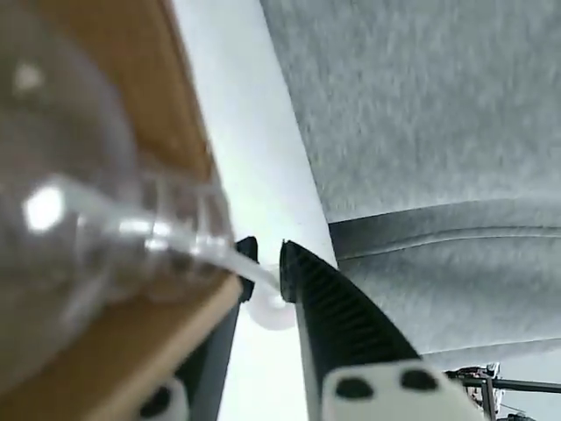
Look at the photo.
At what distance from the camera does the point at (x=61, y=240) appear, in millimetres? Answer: approximately 84 millimetres
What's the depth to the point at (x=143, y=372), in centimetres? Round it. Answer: approximately 8 centimetres
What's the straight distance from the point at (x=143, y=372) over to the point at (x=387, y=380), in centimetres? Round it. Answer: approximately 5 centimetres
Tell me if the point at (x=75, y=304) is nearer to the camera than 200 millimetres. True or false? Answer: true
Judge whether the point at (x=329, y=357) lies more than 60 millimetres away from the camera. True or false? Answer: true
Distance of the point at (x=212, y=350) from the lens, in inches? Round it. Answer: approximately 4 inches
